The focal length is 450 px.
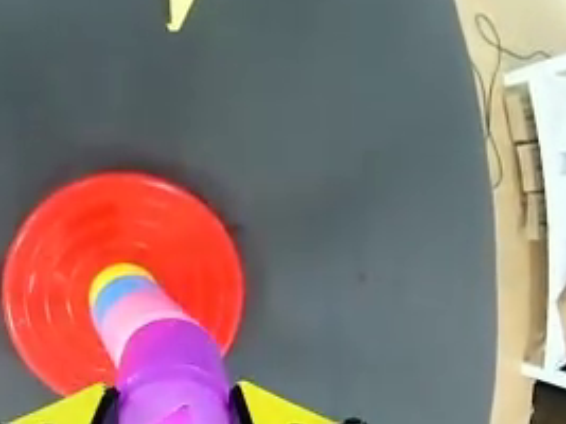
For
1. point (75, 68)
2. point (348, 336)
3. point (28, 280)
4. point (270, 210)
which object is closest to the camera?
point (28, 280)

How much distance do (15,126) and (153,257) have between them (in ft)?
0.46

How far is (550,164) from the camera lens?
4.474 feet

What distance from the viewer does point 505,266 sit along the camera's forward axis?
57.27 inches

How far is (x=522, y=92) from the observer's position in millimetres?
1449

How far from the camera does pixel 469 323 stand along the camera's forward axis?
44.2 cm

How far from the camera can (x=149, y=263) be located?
0.29 meters

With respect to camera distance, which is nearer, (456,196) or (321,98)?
(321,98)

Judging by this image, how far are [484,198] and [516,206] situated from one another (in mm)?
1208

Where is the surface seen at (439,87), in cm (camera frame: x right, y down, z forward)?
(16.4, -12.5, 42.9)

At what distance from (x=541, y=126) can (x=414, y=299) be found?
1.31 meters

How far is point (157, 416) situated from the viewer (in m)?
0.09

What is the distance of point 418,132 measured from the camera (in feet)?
1.36

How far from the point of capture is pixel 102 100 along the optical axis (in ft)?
0.99

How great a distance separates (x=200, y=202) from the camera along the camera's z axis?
1.006 ft

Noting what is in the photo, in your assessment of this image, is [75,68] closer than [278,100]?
Yes

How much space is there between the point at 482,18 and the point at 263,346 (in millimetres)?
1600

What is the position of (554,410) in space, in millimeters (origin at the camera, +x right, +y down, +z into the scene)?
(1144, 757, 1442)

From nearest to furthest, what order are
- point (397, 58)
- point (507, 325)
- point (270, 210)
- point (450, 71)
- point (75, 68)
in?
point (75, 68) → point (270, 210) → point (397, 58) → point (450, 71) → point (507, 325)

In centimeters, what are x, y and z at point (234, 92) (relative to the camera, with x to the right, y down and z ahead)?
(-3.6, -9.4, 34.1)

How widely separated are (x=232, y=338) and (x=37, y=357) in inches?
5.48

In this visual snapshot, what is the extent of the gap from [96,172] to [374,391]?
12.18 inches
